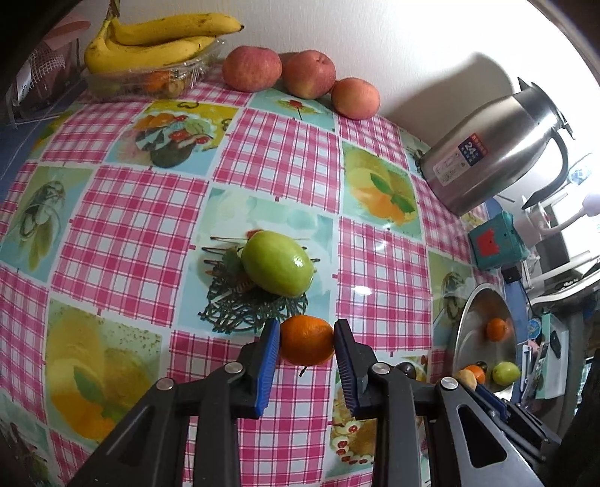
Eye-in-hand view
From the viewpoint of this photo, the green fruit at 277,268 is 14.5 centimetres away.
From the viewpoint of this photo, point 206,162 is 18.2 centimetres away.
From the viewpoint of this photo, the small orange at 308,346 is 11.3 centimetres away.
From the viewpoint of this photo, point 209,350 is 14.2 centimetres away.
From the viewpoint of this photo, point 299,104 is 26.4 centimetres away.
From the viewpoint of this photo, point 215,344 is 14.5 centimetres away.
